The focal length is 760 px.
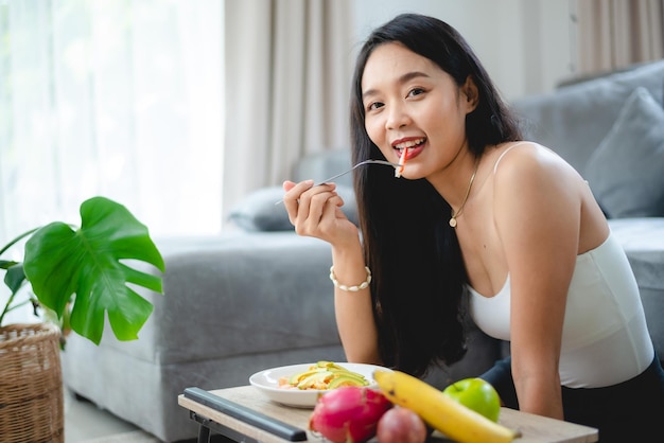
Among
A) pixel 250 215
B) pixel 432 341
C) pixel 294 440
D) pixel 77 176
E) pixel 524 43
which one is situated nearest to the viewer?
pixel 294 440

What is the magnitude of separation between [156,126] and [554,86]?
2065mm

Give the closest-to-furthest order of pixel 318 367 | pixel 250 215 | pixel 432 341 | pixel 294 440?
pixel 294 440 < pixel 318 367 < pixel 432 341 < pixel 250 215

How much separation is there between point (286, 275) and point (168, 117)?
1.60m

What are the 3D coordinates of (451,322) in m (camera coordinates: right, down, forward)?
(0.23, 0.20, 1.48)

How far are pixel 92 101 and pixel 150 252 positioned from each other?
1.79 meters

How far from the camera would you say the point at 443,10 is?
4137 millimetres

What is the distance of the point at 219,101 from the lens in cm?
355

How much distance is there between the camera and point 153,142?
11.0ft

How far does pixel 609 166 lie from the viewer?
2.45m

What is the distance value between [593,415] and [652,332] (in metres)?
0.41

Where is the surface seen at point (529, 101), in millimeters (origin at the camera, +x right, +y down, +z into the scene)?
(748, -455, 2879)

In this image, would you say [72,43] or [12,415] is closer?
[12,415]

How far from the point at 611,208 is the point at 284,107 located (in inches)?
67.5

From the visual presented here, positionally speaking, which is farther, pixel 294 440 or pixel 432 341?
pixel 432 341

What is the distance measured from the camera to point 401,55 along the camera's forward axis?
1.30m

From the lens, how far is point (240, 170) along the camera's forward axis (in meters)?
3.52

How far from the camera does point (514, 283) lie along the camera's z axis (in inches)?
43.8

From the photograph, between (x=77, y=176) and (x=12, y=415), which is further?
(x=77, y=176)

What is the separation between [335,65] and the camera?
369cm

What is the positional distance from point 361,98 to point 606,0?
262cm

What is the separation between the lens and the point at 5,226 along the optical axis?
300cm

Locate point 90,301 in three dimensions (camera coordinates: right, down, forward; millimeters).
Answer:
(-499, 166, 1573)
